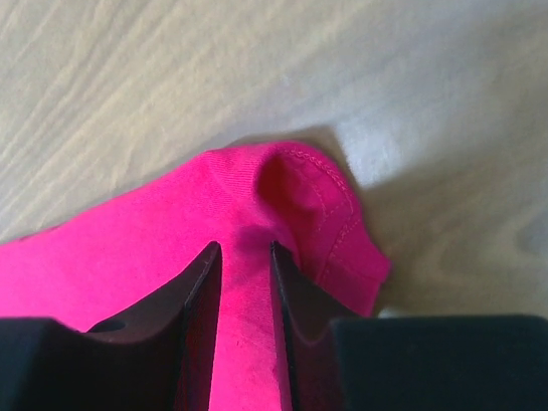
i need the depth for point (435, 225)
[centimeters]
12.0 centimeters
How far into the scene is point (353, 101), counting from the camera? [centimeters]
12.3 centimeters
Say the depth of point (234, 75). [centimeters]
14.4 centimeters
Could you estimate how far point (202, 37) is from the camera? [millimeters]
148 millimeters
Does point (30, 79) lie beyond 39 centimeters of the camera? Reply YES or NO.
NO
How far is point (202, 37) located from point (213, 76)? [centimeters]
1.5 centimeters
